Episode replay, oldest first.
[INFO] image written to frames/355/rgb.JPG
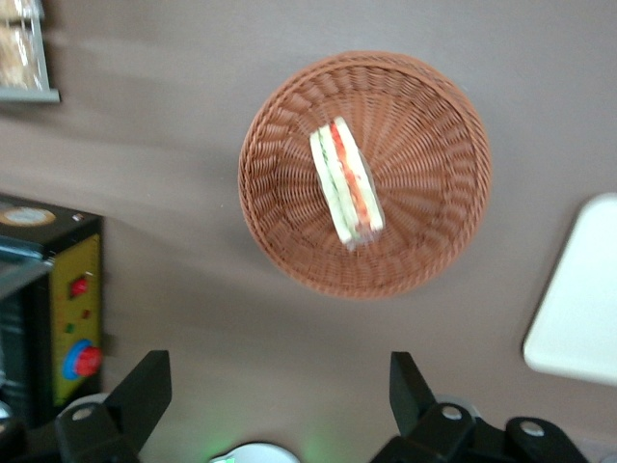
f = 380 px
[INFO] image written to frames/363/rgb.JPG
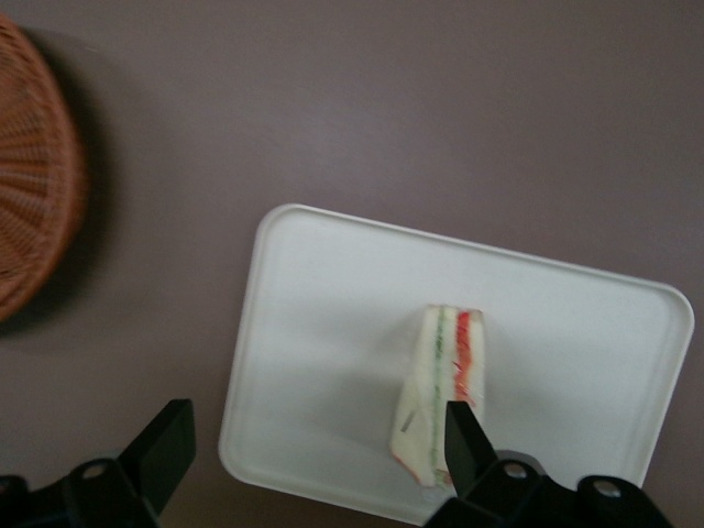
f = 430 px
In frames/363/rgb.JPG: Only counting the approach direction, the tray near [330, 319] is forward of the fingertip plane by 220 millimeters.
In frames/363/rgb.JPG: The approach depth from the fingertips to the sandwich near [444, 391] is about 155 millimeters.
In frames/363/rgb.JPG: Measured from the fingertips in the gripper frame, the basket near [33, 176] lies 270 millimeters left, 98 millimeters up and 232 millimeters forward.
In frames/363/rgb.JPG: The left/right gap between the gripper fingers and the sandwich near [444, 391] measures 81 millimeters right.
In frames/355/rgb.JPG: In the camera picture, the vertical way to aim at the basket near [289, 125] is up.
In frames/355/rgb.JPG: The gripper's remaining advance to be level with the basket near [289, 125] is 320 millimeters.
